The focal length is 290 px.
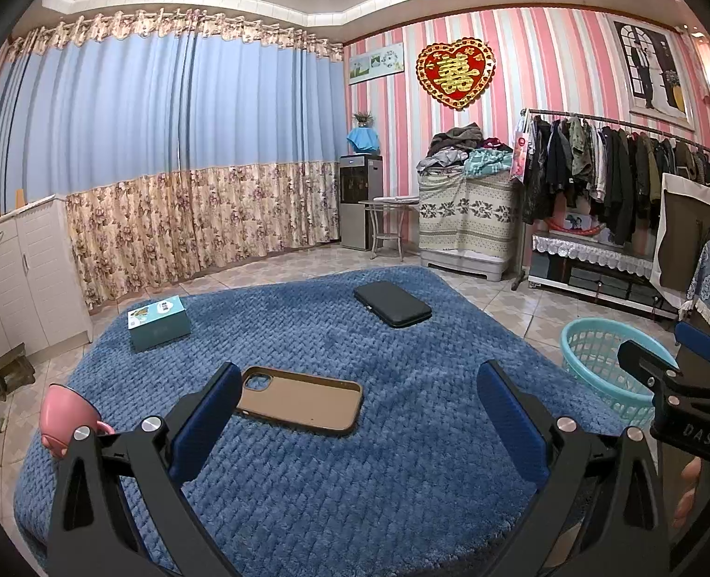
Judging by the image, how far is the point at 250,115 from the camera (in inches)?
88.65

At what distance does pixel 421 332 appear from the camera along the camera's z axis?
0.423 meters

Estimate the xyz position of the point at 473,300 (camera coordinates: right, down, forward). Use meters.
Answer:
(0.773, 0.079, 1.764)

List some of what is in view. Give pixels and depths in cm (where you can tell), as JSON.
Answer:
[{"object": "teal box", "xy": [158, 323], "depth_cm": 38.8}, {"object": "pink cup", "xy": [66, 414]}, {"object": "brown phone case", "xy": [302, 398], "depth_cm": 30.3}, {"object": "black wallet-like case", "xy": [392, 303], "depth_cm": 50.1}]

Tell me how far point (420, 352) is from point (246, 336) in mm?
269

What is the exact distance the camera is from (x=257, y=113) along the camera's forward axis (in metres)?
2.298

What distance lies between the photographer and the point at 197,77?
1.737 meters

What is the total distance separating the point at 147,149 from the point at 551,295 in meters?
3.340

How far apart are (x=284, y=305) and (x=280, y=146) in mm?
2599

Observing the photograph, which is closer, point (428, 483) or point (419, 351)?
point (428, 483)

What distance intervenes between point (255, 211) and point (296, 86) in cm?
145.2

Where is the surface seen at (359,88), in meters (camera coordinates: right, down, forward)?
(0.052, -2.371, 2.814)

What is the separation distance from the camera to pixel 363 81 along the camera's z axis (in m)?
2.749

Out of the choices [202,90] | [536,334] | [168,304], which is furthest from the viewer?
[202,90]

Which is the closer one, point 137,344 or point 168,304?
point 137,344

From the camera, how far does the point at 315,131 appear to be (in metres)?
2.801

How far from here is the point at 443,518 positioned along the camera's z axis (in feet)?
0.529

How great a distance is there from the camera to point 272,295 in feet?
1.820
